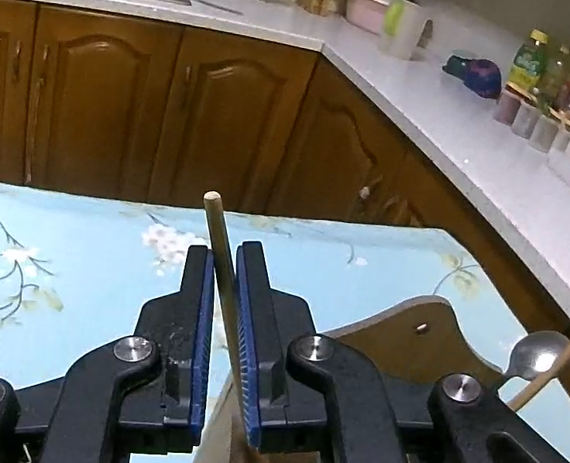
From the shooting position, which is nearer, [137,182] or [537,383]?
[537,383]

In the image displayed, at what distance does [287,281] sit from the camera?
45.2 centimetres

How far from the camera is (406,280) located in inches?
20.06

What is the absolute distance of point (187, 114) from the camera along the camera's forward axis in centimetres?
117.1

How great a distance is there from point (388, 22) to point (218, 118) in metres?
0.540

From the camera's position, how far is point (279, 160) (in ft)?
4.420

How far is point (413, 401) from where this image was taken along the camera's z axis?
0.248ft

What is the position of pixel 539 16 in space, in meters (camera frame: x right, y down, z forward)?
(0.744, -0.555, 1.115)

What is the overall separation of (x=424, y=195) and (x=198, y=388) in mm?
762

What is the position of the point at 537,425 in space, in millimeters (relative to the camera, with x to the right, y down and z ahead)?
(246, 197, 390)

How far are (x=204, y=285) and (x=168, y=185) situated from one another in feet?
4.071

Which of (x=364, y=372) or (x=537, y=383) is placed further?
(x=537, y=383)

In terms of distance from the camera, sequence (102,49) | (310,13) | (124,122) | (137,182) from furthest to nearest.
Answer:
(310,13) → (137,182) → (124,122) → (102,49)

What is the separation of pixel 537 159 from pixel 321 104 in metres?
0.541

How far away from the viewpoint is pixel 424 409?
7.4cm

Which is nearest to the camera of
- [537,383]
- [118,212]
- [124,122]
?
[537,383]

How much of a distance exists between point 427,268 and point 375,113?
0.483 m

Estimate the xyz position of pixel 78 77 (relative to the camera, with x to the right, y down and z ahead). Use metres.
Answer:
(-0.492, -0.360, 1.023)

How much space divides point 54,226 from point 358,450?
0.408 meters

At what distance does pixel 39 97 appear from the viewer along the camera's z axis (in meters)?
1.023

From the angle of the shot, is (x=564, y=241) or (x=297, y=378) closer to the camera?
(x=297, y=378)

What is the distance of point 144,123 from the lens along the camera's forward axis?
1155 millimetres

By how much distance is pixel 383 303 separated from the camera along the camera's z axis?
1.549 ft
